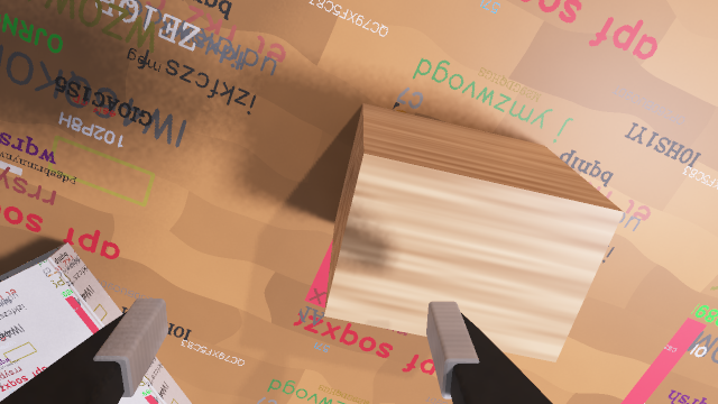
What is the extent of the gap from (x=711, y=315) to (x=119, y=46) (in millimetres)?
261

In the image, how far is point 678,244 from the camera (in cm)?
21.5

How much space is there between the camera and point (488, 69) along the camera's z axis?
0.189 metres

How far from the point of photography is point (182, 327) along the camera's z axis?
0.755 feet

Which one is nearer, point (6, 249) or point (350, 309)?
point (350, 309)

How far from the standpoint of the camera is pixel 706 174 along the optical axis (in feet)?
0.668

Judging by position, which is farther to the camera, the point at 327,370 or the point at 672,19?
the point at 327,370

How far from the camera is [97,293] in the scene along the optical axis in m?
0.218

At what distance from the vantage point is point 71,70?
0.623ft

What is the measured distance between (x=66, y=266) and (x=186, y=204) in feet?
0.175

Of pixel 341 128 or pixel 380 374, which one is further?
pixel 380 374

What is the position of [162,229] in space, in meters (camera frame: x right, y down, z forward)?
(-0.079, 0.011, 0.213)

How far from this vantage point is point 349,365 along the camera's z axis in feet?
0.779

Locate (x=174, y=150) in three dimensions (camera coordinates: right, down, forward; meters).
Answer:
(-0.070, -0.019, 0.201)

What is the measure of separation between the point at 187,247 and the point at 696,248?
0.678 ft

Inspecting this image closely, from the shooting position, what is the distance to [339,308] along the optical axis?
5.92 inches

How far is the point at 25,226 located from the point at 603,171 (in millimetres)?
229

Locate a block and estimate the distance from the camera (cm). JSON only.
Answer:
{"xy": [465, 232], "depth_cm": 14.2}
